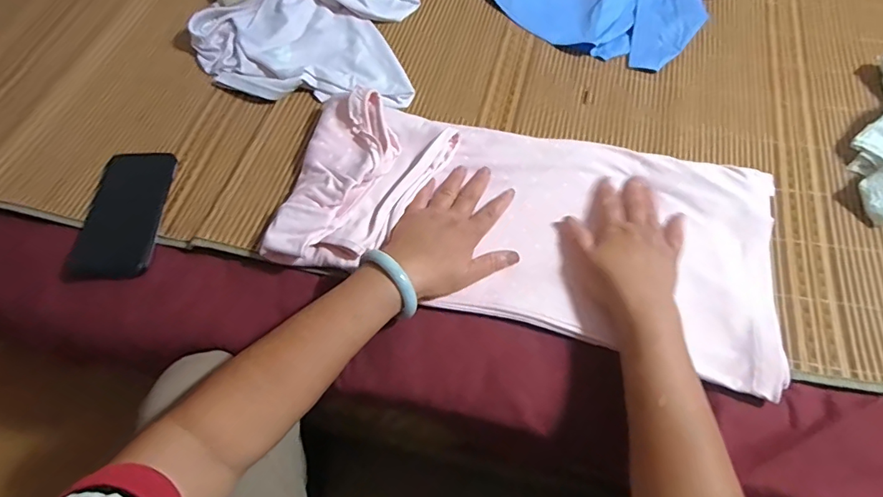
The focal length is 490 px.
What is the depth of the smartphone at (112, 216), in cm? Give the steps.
Edges: (154, 152), (99, 279)
True size across the line of sight ≈ 15.9 cm
Size in the image = √((154 - 99)² + (279 - 152)²) = 138 px
Depth = focal length · true size / size in the image = 490 · 15.9 / 138 = 56.5 cm
